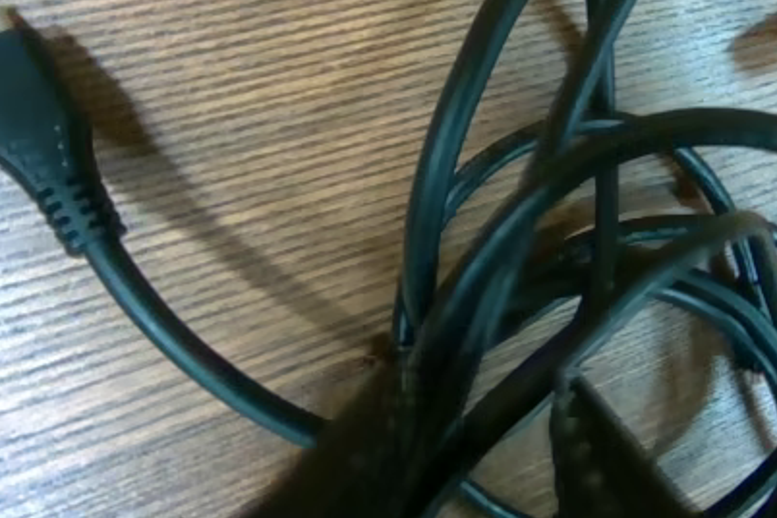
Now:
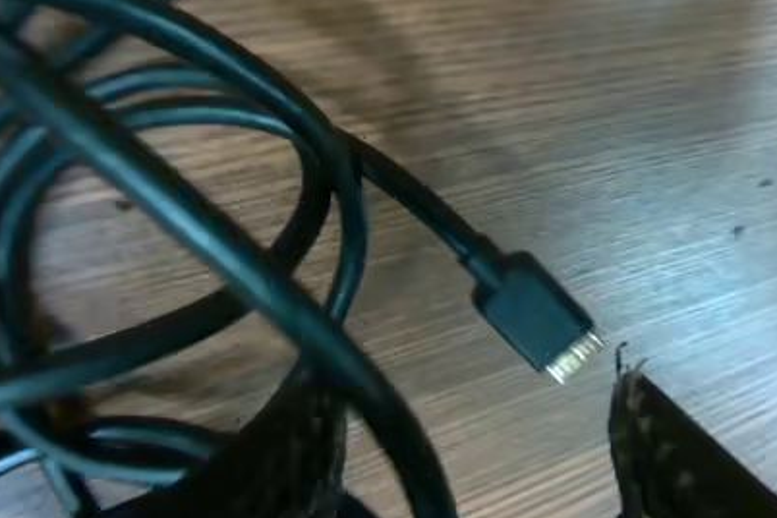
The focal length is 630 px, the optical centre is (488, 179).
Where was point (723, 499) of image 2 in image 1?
on the gripper
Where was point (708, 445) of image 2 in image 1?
on the gripper
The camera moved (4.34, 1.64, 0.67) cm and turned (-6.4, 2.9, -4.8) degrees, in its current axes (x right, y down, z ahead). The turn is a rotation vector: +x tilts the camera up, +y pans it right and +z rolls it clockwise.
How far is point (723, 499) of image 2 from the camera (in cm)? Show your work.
In image 1: it moves with the camera, so can't triangulate
Depth by eye ≈ 5.9 cm
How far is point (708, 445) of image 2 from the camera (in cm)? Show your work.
In image 1: it moves with the camera, so can't triangulate
Depth by eye ≈ 7.0 cm
